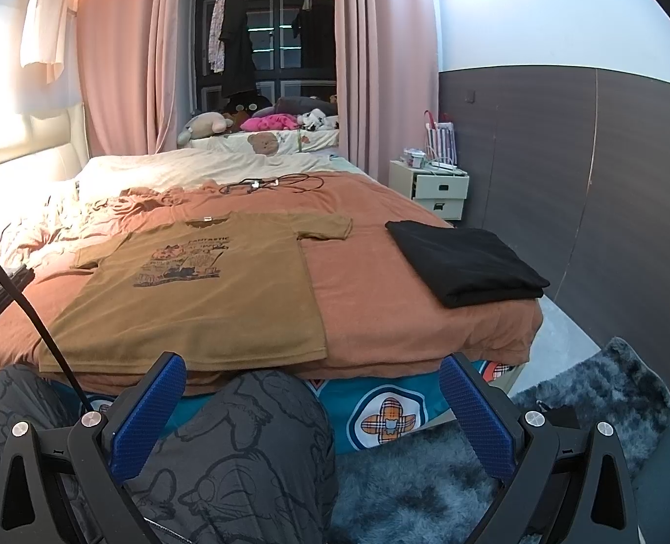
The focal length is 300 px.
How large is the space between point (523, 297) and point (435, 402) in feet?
0.849

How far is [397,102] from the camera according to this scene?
1.833 metres

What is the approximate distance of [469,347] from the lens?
50.6cm

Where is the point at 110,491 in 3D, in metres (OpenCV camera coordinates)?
(-0.046, 0.047, 0.039)

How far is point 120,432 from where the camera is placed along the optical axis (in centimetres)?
5.9

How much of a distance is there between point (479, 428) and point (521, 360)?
1.945 ft

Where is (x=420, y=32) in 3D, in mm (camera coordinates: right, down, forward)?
(634, -1659, 1636)

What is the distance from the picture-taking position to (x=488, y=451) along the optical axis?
72mm

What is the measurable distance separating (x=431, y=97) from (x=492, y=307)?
1905 mm

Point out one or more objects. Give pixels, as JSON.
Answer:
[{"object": "rust-orange bedsheet", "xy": [394, 291]}]

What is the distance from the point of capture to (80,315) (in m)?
0.395

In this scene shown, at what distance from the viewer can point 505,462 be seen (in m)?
0.062

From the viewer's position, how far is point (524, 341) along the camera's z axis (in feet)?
1.732

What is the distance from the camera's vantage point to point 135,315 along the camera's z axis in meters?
0.428

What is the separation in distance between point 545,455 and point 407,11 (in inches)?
95.31
